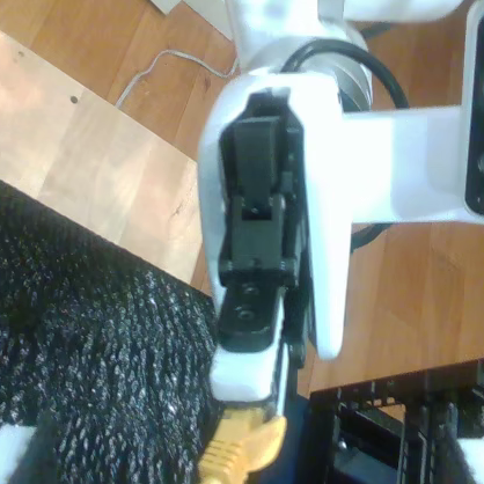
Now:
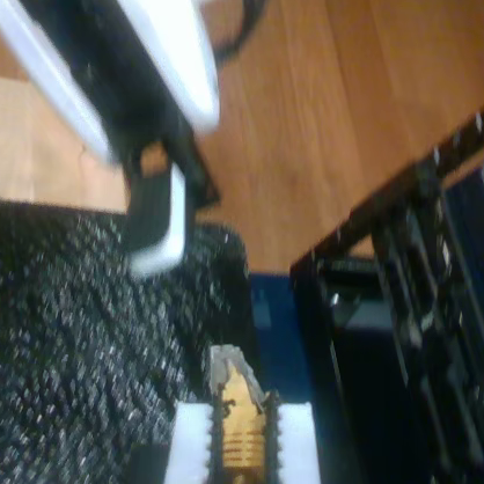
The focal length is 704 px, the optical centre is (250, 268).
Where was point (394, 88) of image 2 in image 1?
[432, 236]
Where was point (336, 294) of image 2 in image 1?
[342, 437]
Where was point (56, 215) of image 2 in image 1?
[145, 274]
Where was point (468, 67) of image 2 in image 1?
out of view
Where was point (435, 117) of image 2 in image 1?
[458, 277]
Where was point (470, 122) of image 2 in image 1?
out of view
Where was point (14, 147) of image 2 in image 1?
[121, 186]
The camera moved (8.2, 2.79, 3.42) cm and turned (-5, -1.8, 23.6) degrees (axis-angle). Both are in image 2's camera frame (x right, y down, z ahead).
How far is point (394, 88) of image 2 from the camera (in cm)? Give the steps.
In image 1: (432, 236)
Lens distortion: small
Corrected for the turn = (432, 236) rotated by (5, 1.8, -23.6) degrees = (416, 99)
Parallax in x = 416 − 394 = 22 px
Pixels from centre = 416 − 250 = 166 px
Depth = (focal length × move right − pixels from centre × move ahead) / parallax = (704 × 8.2 − 166 × 3.42) / 22 = (5772.8 − 567.72) / 22 = 5205.08 / 22 = 236.6 cm
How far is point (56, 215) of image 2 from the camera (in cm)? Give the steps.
In image 1: (145, 274)
Lens distortion: small
Corrected for the turn = (145, 274) rotated by (5, 1.8, -23.6) degrees = (166, 251)
Parallax in x = 166 − 56 = 110 px
Pixels from centre = 166 − 250 = -84 px
Depth = (focal length × move right − pixels from centre × move ahead) / parallax = (704 × 8.2 − (-84) × 3.42) / 110 = (5772.8 − (-287.28)) / 110 = 6060.08 / 110 = 55.1 cm
